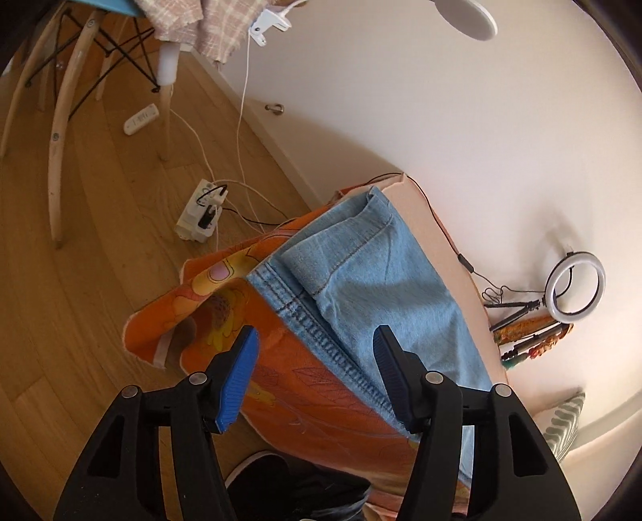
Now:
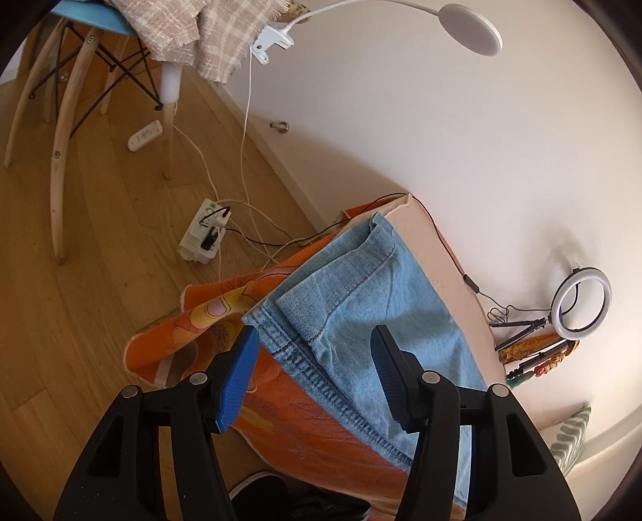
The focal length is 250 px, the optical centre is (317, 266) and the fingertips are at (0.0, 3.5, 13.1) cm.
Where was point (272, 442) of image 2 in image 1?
[273, 417]
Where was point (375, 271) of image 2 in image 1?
[373, 237]
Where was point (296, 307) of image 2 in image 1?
[300, 261]
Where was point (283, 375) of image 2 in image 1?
[286, 337]
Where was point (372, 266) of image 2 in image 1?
[370, 232]
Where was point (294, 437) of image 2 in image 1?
[295, 408]
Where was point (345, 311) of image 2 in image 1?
[346, 272]
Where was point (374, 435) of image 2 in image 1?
[378, 398]
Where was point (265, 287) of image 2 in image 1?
[269, 247]
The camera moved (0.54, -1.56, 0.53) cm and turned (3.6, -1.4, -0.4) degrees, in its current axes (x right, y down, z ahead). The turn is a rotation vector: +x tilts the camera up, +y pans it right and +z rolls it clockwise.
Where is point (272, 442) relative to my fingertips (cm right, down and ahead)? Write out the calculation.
In image 1: (273, 417)
Lens distortion: too large to triangulate
Estimated depth ≈ 25.3 cm
Right of the camera ≈ -5.6 cm
Down from the camera ≈ 22.2 cm
Offset = (right, down, depth) - fingertips = (-5.6, 22.2, 25.3) - (0.0, 3.5, 13.1) = (-5.6, 18.7, 12.2) cm
Between the fingers? no
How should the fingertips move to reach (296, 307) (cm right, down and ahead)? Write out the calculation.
In image 1: (300, 261)
Lens distortion: small
Corrected for the turn = (300, 261) rotated by (-3.6, 1.4, 0.4) degrees = (306, 277)
Disparity in y = 277 - 307 = -30 px
Pixels from centre = 277 - 266 = 11 px
Depth = (focal length * move down - pixels from centre * move ahead) / disparity = (250 * (-1.56) - 11 * 0.53) / (-30) = (-390 - 5.83) / (-30) = -395.83 / (-30) = 13.2 cm
Right of the camera = (x - centre x) * depth / focal length = (296 - 317) * 13.2 / 250 = -1.1 cm
Down from the camera = (y - centre y) * depth / focal length = (307 - 266) * 13.2 / 250 = 2.2 cm
Offset = (right, down, depth) - fingertips = (-1.1, 2.2, 13.2) - (0.0, 3.5, 13.1) = (-1.1, -1.3, 0.1) cm
Between the fingers? maybe
